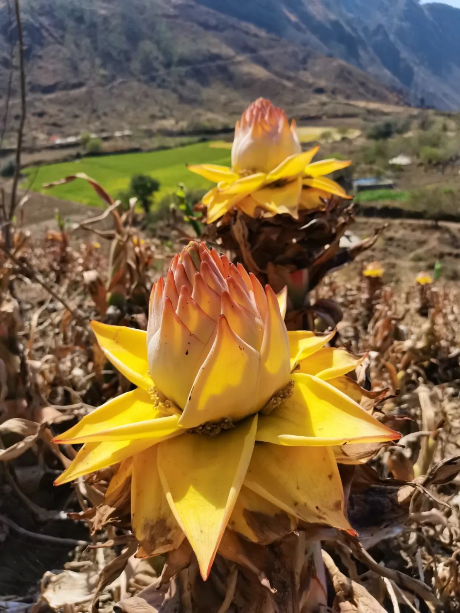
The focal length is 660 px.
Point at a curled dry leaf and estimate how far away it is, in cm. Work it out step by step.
Position in the image: (67, 588)
Opposite edges: (41, 593), (96, 583)
Span in pixels = sqrt((96 - 41)^2 + (593 - 583)^2) = 56 px
Actual span ≈ 3.0 cm
Distance = focal length * actual span / span in pixels = 660 * 3.0 / 56 = 35.4 cm
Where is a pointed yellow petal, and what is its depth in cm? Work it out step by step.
Position in the image: (205, 483)
Opposite edges: (203, 579), (220, 433)
Span in pixels = sqrt((220 - 203)^2 + (579 - 433)^2) = 147 px
Actual span ≈ 6.9 cm
Distance = focal length * actual span / span in pixels = 660 * 6.9 / 147 = 31.0 cm
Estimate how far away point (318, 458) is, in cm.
31.8
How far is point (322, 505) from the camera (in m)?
0.31
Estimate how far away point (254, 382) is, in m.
0.32
